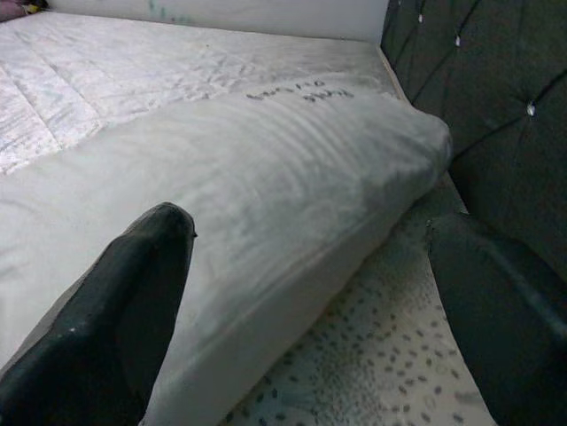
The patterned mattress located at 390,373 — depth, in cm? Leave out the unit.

33.3

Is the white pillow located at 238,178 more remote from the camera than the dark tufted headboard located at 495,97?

No

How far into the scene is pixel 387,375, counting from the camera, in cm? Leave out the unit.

33.2

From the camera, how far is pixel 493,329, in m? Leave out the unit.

0.073

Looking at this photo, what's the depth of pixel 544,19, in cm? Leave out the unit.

40.6

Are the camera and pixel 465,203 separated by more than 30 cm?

Yes

